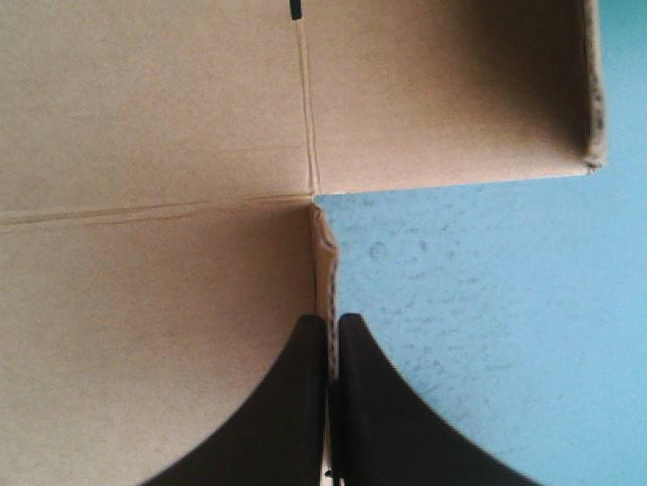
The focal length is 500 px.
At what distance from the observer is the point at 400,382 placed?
0.089 metres

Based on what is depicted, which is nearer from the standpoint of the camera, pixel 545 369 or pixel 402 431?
pixel 402 431

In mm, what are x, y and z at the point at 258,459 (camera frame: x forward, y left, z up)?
(66, 8, -28)

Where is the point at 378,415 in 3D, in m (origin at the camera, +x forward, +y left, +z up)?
(0.078, -0.008, -0.026)

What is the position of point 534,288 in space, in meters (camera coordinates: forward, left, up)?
(0.267, -0.111, -0.024)

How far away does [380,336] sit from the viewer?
9.63 inches

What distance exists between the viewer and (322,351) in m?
0.102

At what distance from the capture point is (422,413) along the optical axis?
79 mm

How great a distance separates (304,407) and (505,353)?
0.211 metres

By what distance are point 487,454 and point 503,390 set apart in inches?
8.60

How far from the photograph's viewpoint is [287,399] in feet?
0.273

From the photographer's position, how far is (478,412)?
10.46 inches

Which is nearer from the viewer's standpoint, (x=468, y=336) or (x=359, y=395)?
(x=359, y=395)

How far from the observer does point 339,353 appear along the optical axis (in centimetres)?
10.2

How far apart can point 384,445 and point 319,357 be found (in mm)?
31

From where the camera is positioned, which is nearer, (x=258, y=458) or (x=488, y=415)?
(x=258, y=458)

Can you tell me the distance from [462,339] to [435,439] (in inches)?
7.67

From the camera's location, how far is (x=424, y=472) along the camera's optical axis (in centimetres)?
6.3

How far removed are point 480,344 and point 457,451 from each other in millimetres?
204

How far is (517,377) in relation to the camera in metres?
0.270

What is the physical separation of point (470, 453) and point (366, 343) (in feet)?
0.123
